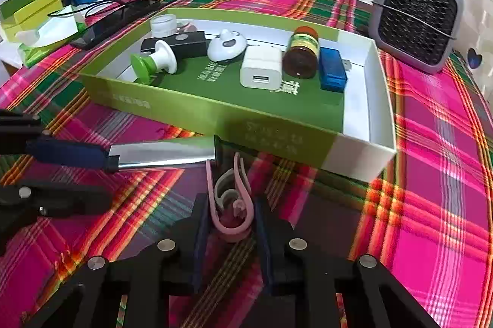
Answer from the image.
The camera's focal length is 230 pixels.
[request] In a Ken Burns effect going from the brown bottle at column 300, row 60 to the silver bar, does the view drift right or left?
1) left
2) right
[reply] 1
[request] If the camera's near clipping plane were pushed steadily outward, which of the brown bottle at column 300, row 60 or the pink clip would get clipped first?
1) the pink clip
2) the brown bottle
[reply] 1
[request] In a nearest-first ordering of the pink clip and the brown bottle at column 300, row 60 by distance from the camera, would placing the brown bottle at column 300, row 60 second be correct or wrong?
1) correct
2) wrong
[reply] 1
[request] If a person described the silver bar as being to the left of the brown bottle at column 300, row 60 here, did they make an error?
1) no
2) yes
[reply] 1
